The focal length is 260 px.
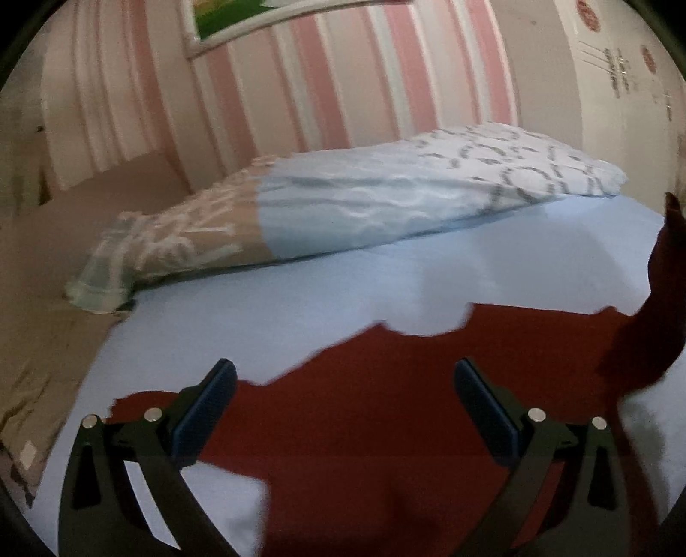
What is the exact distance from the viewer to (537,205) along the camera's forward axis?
20.38 inches

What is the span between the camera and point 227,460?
0.783 feet

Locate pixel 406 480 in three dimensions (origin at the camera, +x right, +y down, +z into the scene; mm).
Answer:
(59, 186, 189)

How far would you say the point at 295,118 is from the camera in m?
1.255

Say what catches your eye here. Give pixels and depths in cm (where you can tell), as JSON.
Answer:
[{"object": "pink striped wall", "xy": [322, 86], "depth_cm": 114.6}, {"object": "light blue bed sheet", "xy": [343, 291], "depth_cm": 47.7}, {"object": "dark red knit sweater", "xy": [386, 411], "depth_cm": 25.9}, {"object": "brown cover", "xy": [43, 321]}]

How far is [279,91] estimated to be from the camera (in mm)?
1157

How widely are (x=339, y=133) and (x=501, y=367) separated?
1411 millimetres

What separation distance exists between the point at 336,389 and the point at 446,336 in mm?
157

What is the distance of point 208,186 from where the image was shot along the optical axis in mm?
1468

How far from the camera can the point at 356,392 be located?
0.291 metres

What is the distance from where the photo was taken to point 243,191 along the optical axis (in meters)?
0.659

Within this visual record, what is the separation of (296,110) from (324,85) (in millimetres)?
215

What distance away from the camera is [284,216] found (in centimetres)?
58.5

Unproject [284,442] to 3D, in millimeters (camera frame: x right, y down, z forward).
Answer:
(-65, 181, 252)

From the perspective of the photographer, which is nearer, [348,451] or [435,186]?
[348,451]

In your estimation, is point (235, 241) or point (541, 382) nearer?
point (541, 382)

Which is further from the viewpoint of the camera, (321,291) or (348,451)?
(321,291)

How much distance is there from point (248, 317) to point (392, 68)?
1434 millimetres
